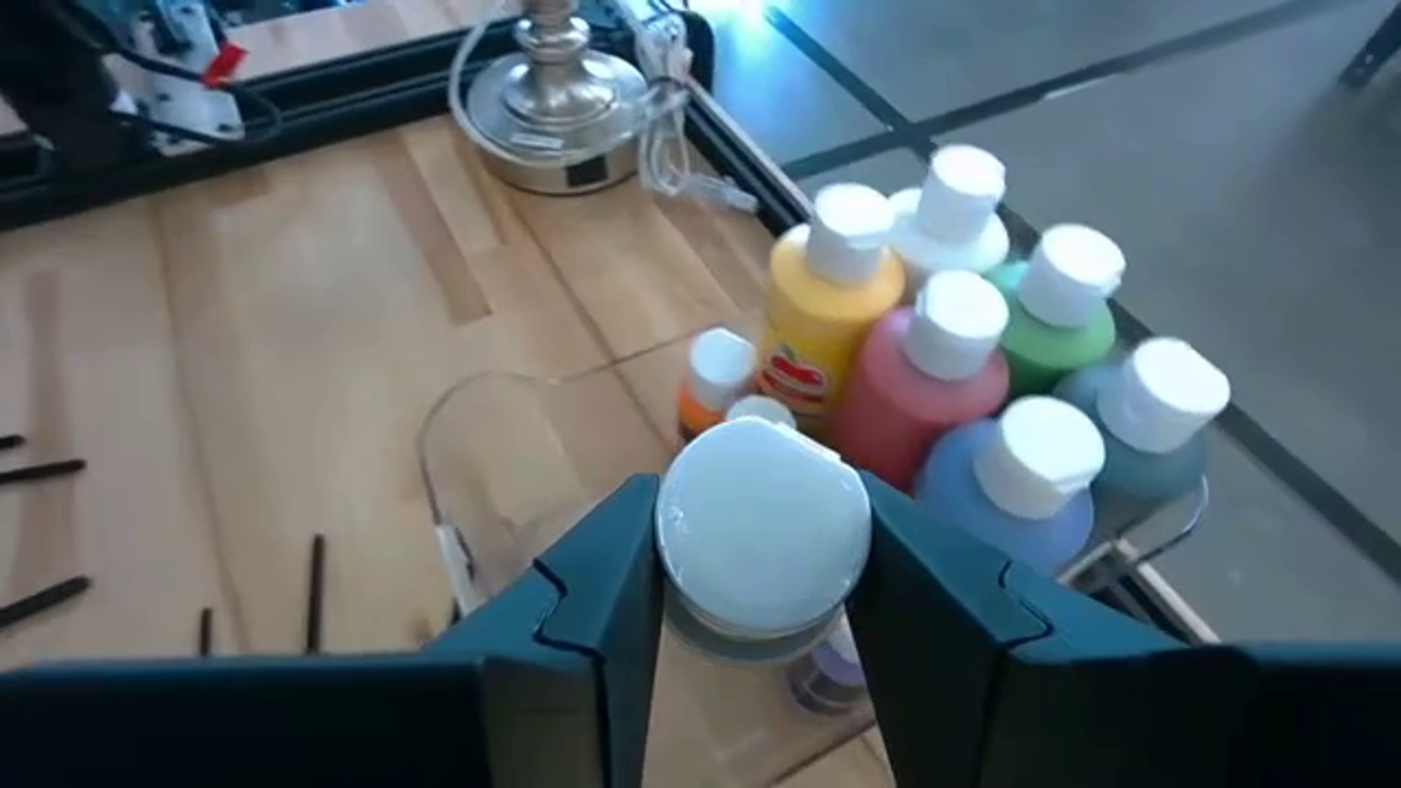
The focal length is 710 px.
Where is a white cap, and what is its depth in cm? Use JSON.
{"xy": [1038, 462], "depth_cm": 18.1}
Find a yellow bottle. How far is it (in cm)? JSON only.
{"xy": [835, 265], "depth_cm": 24.4}
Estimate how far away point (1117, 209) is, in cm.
178.9
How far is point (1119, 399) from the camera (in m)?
0.21
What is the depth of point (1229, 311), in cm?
159.4
